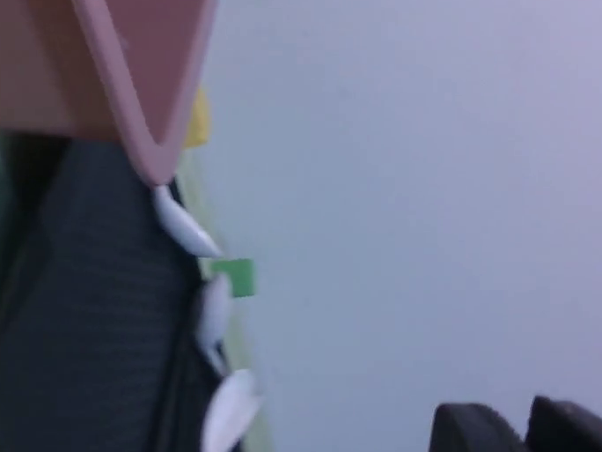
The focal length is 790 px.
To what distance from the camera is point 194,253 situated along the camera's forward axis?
1.881ft

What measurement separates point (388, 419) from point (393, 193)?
31.8 centimetres

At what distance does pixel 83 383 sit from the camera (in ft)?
1.285

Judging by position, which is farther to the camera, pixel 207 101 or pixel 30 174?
pixel 207 101

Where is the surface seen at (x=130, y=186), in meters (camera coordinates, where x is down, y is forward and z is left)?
(-0.026, 0.501, 0.108)

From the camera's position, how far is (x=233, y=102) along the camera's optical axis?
0.656 meters

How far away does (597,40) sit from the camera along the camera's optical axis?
0.612 m

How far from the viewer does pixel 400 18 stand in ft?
1.989

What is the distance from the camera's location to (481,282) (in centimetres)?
76.8

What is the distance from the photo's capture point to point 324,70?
0.635 m

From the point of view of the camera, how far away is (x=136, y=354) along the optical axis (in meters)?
0.477

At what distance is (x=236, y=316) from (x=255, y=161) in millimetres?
184

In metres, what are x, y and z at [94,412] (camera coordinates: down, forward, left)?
(0.097, 0.401, 0.107)

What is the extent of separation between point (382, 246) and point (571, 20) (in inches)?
9.68

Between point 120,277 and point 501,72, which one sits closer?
point 120,277

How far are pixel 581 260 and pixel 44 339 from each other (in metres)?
0.537

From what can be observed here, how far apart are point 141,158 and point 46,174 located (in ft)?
0.475

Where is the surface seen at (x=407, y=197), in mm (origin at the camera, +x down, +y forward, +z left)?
(-24, 709, -91)

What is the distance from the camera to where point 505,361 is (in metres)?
0.835

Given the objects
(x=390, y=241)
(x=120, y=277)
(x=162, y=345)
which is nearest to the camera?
(x=120, y=277)

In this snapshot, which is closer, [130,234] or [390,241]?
[130,234]

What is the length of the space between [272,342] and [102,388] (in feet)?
1.415

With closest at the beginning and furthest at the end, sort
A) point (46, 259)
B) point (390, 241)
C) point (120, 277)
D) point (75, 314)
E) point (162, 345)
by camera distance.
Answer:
point (46, 259) → point (75, 314) → point (120, 277) → point (162, 345) → point (390, 241)
